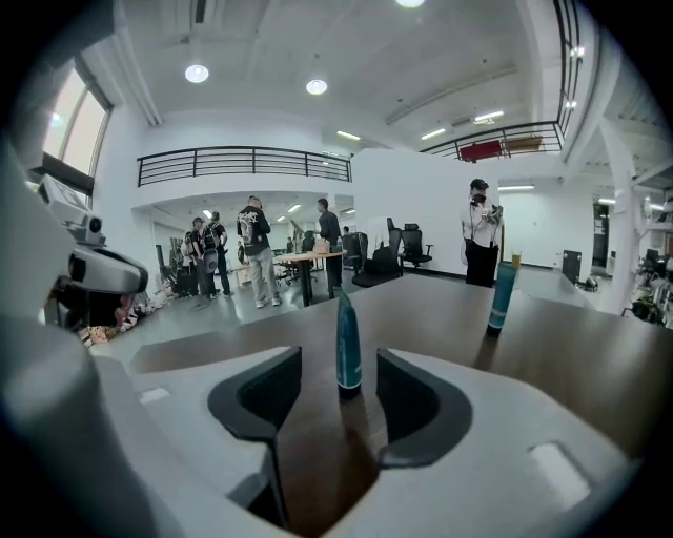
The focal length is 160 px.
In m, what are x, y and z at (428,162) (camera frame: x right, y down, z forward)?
(1.888, -2.344, 2.700)

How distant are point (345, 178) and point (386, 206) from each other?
213.7 centimetres

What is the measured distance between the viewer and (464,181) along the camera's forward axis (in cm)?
229.6

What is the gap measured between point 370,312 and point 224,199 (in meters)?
4.98

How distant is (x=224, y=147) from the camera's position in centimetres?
285.1

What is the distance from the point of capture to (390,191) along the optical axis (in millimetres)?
3623

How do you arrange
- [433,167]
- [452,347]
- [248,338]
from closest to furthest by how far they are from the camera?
[452,347]
[248,338]
[433,167]

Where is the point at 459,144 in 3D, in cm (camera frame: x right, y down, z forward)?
(342.4, -368.2, 314.4)

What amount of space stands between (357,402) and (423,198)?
384.0 centimetres

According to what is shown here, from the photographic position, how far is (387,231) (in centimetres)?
191.5

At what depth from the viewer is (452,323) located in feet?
0.77

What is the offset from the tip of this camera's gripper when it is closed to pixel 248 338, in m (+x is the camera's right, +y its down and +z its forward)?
(-0.143, 0.057, 0.127)

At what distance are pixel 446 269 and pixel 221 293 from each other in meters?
5.01

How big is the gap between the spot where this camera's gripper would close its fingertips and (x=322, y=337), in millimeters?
143

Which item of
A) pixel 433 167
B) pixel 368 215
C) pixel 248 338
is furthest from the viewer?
pixel 368 215

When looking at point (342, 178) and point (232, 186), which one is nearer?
point (232, 186)

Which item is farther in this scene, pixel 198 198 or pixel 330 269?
pixel 198 198

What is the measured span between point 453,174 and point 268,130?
15.976 ft

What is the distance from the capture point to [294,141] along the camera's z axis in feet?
12.70

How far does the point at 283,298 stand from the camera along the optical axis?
2.65m

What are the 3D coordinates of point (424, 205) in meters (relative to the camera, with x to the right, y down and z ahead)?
(1.845, -1.470, 3.057)

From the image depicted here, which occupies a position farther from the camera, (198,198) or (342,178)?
(342,178)

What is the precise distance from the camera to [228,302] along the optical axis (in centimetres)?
265.7

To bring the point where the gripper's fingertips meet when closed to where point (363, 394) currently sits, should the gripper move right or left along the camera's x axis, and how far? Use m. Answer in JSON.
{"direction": "right", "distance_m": 0.031}

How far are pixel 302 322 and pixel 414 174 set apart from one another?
13.018 ft

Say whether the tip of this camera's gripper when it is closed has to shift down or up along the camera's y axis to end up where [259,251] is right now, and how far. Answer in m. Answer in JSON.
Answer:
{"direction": "up", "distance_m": 0.370}

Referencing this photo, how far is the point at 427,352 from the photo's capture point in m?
0.18
